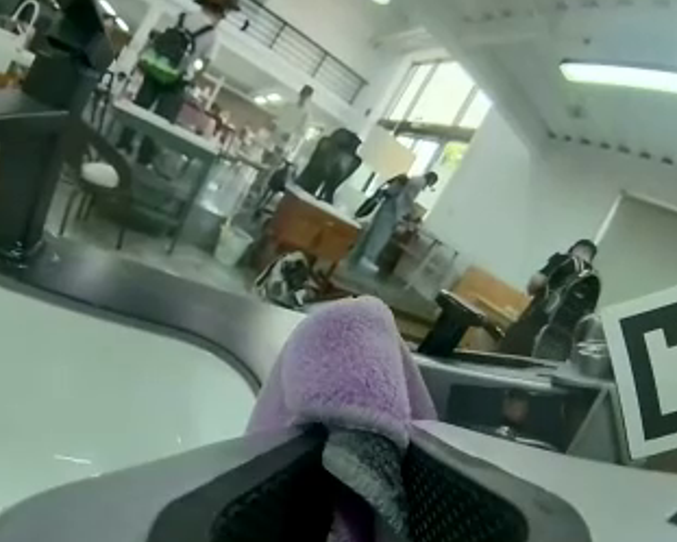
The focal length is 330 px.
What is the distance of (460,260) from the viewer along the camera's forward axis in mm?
4293

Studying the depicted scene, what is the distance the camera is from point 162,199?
2.211 metres

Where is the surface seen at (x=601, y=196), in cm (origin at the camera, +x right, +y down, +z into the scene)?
(299.5, -83.0, 308.9)

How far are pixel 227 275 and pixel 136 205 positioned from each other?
0.822 meters

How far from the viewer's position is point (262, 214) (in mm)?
3216

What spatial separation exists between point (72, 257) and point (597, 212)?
4.316m

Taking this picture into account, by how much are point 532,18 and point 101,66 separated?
9.937ft

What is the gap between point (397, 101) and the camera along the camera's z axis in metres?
6.223

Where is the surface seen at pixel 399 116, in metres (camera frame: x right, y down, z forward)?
(1.193, -3.061, 6.075)

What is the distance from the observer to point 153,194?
2.148 metres

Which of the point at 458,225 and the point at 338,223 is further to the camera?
the point at 458,225

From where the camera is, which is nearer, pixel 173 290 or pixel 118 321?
pixel 118 321

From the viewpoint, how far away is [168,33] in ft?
6.073

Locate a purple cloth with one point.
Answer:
(351, 395)

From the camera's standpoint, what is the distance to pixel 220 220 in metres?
2.500

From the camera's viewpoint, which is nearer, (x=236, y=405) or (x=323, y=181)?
(x=236, y=405)

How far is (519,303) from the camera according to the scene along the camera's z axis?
329.8 centimetres

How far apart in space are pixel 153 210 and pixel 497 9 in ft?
10.406
